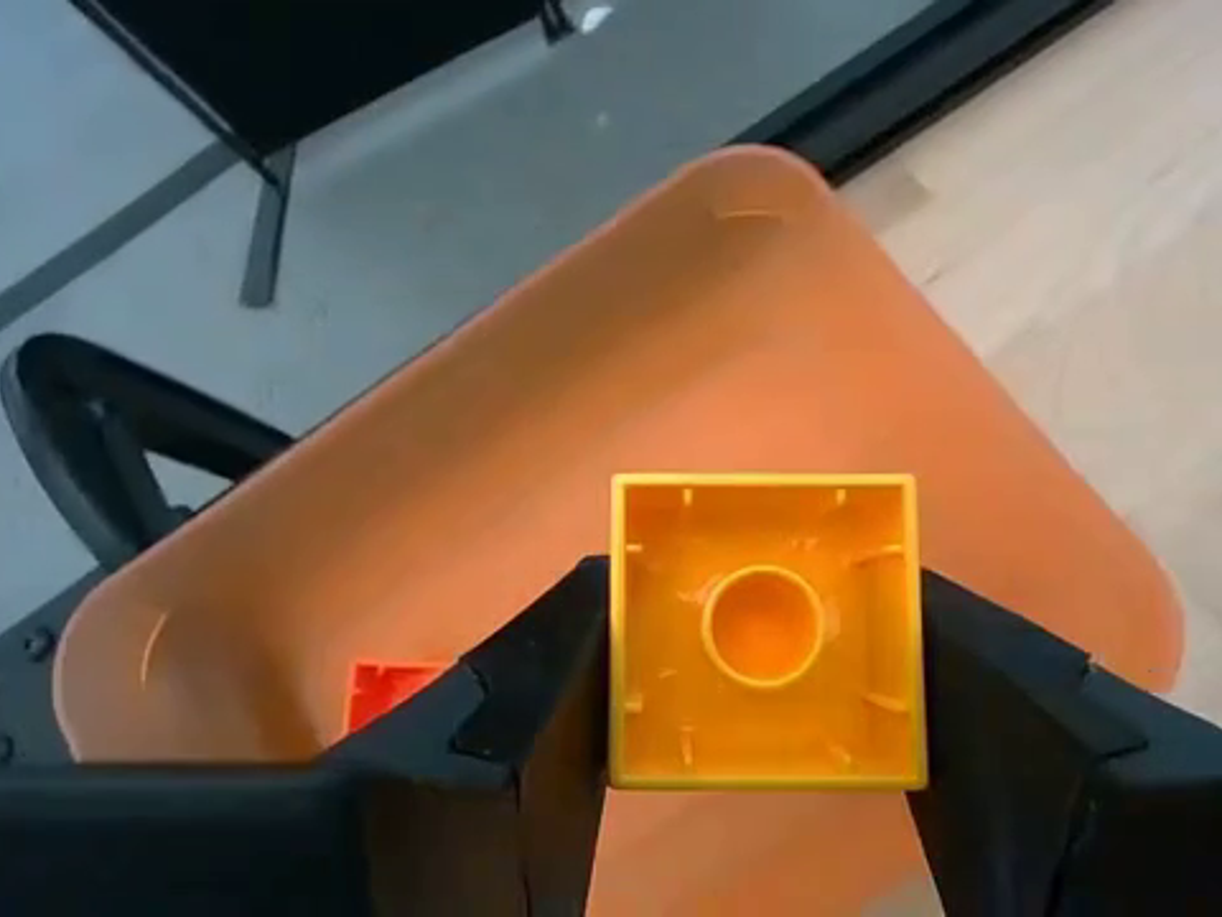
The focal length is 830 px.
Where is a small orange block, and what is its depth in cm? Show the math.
Pixel: (767, 612)
Endpoints: (767, 475), (767, 788)
Size in pixels = 788 - 475 = 313 px
Actual size ~ 3.1 cm
Distance = focal length * actual size / size in pixels = 830 * 3.1 / 313 = 8.2 cm
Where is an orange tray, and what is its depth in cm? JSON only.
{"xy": [721, 342], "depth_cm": 22.1}
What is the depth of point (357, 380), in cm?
125.4
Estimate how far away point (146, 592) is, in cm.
17.5
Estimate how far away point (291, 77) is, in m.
1.236
